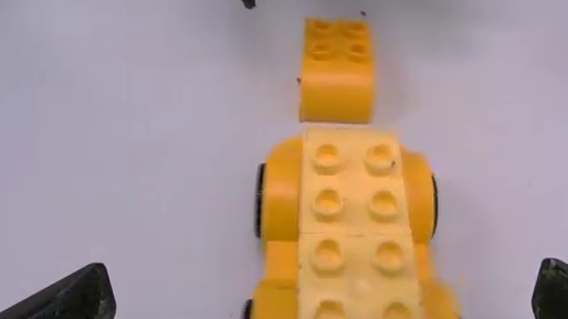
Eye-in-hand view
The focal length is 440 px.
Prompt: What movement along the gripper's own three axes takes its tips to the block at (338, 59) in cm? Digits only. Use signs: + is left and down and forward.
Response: (-0.6, -1.7, 11.4)

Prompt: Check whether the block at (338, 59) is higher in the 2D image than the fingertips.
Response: yes

